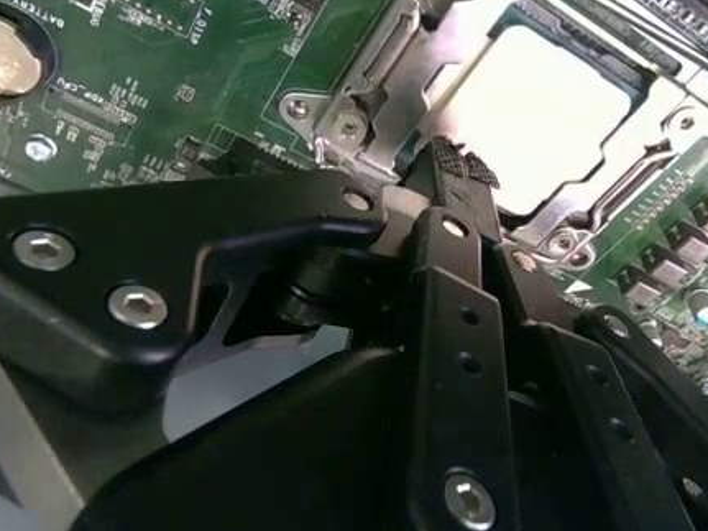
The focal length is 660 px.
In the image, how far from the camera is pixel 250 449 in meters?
0.068

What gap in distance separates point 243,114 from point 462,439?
0.117 m

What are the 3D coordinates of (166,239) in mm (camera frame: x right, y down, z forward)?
(-23, -3, 83)

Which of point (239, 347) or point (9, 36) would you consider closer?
point (239, 347)

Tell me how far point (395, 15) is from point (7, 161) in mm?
112

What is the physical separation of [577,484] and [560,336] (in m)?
0.025

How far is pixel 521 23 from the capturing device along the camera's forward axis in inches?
5.41

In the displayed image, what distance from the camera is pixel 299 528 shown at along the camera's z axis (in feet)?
0.206

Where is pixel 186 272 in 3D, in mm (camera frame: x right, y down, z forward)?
(-20, 1, 79)

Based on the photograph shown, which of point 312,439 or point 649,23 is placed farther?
point 649,23

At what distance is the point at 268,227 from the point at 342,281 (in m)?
0.020

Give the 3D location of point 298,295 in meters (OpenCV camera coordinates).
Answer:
(-0.009, 0.005, 0.107)

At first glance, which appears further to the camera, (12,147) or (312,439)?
(12,147)

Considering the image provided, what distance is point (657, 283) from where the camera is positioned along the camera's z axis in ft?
0.629

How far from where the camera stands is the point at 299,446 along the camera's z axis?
70 mm

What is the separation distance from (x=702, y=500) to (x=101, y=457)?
0.081 meters

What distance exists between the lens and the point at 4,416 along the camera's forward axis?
0.072 m

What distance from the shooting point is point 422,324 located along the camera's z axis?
86 mm

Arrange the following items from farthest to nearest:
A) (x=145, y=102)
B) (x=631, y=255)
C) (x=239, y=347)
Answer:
(x=631, y=255) > (x=145, y=102) > (x=239, y=347)

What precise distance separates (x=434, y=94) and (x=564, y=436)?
91 mm

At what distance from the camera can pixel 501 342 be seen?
9.0 cm

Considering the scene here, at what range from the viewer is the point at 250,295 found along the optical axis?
0.108 metres

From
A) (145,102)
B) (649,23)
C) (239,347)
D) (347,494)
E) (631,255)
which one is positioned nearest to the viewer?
(347,494)
